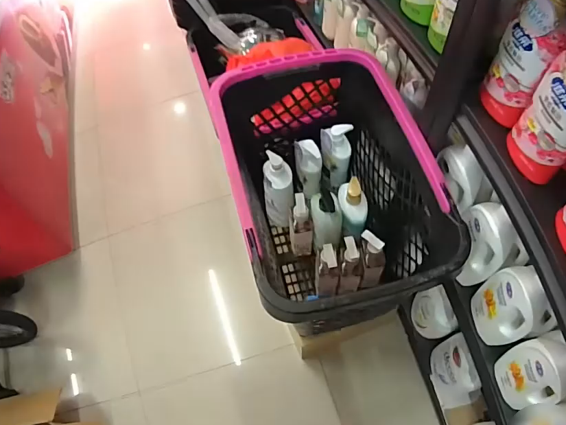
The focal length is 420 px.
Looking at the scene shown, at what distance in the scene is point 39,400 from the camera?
1010 mm

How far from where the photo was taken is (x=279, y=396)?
120.6cm

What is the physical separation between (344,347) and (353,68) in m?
0.826

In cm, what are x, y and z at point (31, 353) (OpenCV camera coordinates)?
(-83.4, 42.8, 115.2)

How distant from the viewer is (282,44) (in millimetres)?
1134

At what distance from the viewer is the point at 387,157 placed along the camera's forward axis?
3.041ft

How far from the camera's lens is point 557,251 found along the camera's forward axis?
499mm

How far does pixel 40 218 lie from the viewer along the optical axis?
3.853 feet

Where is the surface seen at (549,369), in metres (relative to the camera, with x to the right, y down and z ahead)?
(0.450, 0.241, 0.566)

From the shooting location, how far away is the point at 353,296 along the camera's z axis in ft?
2.111

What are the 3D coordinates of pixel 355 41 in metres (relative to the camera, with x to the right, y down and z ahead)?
(0.179, -0.439, 1.001)

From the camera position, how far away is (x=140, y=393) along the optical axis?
116.9 centimetres

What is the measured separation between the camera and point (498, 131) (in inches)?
23.58
